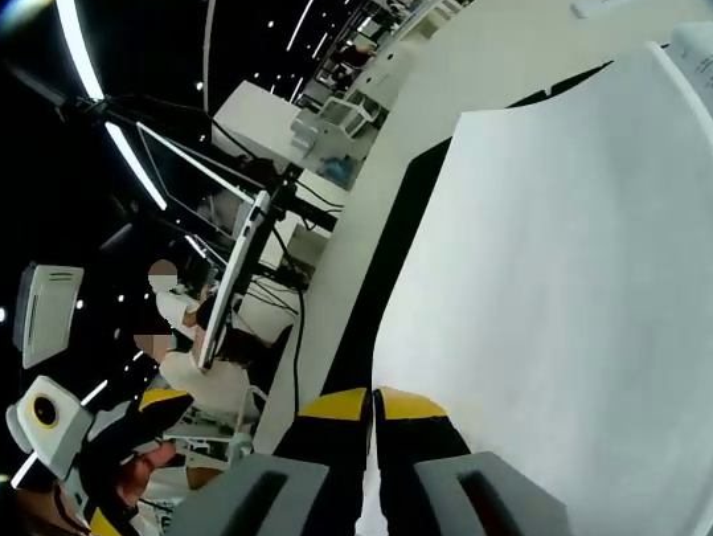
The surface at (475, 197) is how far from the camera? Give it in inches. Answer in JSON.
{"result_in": 6.2}
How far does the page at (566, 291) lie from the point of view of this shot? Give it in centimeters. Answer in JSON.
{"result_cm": 8.2}
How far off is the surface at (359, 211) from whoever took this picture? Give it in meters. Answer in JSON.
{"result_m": 0.363}
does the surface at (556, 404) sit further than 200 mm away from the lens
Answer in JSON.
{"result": false}
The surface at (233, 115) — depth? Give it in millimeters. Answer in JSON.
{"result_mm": 3675}
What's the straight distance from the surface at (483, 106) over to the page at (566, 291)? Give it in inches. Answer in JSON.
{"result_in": 7.6}
